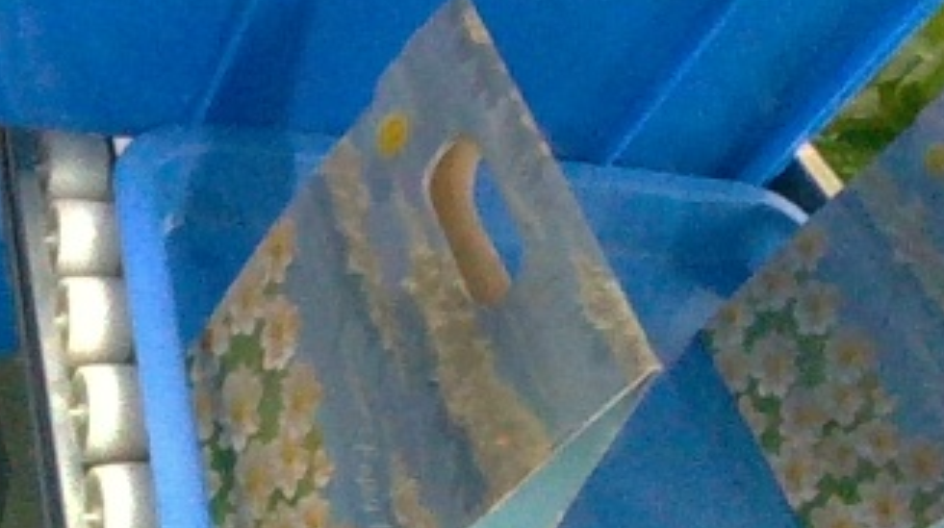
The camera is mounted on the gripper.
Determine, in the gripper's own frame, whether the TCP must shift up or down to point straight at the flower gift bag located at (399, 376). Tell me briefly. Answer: Move the gripper down.
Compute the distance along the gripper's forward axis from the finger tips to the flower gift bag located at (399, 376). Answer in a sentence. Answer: The flower gift bag located at (399, 376) lies ahead of the gripper tips, along the gripper axis, by 5.4 in.
